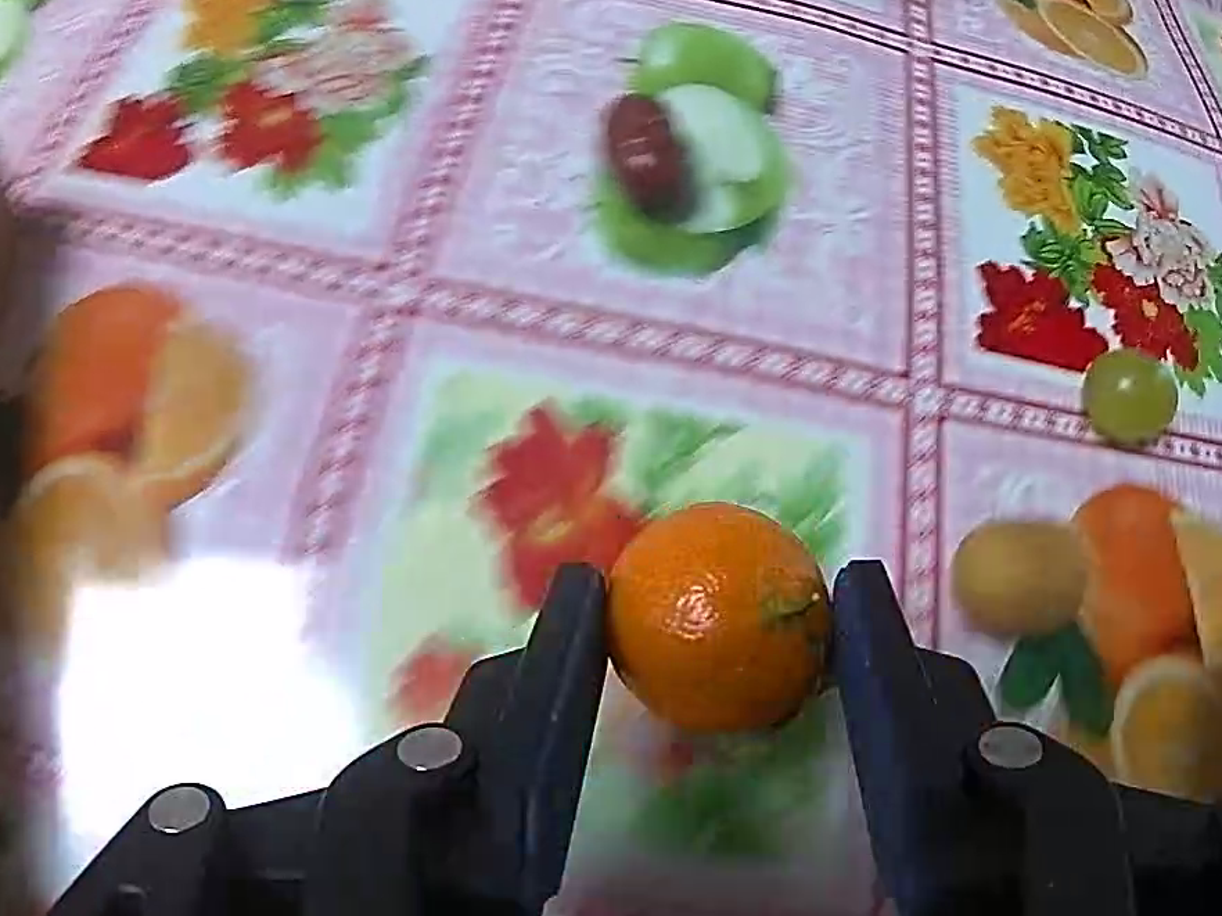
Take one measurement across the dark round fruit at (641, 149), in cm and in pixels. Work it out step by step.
Physical span ≈ 3.3 cm
Endpoints: (618, 100), (675, 220)
Apparent span = √((675 - 618)² + (220 - 100)²) = 133 px
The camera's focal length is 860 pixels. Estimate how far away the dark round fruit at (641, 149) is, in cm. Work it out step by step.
Depth = focal length × physical span / apparent span = 860 × 3.3 / 133 = 21.3 cm
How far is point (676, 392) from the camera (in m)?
0.184
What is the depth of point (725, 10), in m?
0.244
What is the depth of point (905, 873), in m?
0.066
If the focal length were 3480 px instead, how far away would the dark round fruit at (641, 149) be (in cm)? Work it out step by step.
Depth = focal length × physical span / apparent span = 3480 × 3.3 / 133 = 86.3 cm
